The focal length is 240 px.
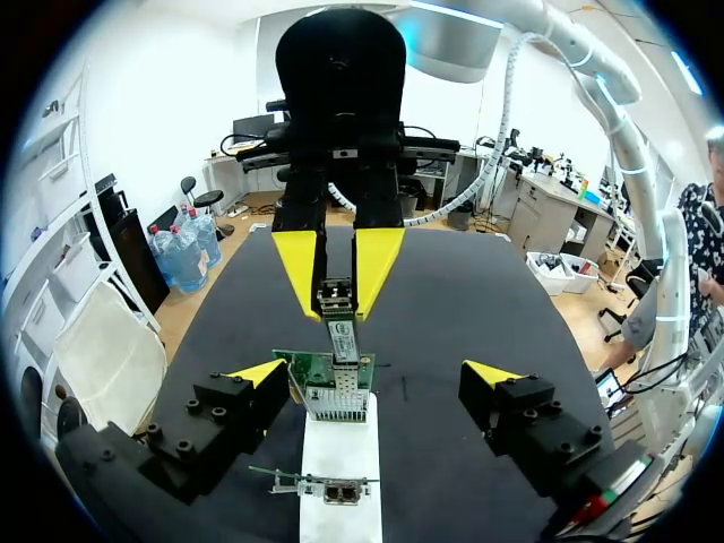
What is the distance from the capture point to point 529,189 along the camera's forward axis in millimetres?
1519

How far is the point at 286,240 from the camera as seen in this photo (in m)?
0.121

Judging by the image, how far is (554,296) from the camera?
1537 millimetres

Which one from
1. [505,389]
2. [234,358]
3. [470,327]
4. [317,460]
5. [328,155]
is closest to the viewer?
[505,389]

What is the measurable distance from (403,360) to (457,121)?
9.428ft

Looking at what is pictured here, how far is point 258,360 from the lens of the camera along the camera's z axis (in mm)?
283

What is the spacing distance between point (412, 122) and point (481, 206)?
124.2 centimetres

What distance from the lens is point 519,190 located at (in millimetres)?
1658

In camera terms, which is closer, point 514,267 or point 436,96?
point 514,267

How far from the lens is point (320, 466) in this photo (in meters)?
0.182

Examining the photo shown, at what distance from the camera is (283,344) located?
0.309 meters

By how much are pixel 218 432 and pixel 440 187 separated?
9.039 ft

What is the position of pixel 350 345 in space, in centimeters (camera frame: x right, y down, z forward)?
(-1.2, 3.7, 12.3)

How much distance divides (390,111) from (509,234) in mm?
2159

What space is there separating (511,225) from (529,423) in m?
2.201

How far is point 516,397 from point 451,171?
281.0 centimetres

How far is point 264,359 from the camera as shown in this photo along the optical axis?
0.938 feet

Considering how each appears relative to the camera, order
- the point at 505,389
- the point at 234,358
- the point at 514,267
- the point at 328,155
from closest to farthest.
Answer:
the point at 505,389, the point at 328,155, the point at 234,358, the point at 514,267

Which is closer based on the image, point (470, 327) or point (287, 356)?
point (287, 356)

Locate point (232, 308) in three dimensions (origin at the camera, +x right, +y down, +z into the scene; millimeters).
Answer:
(-238, 54, 351)

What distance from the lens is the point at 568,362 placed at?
0.282 metres

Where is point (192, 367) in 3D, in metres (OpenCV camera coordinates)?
(-0.261, 0.131, 0.253)

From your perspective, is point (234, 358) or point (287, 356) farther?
point (234, 358)
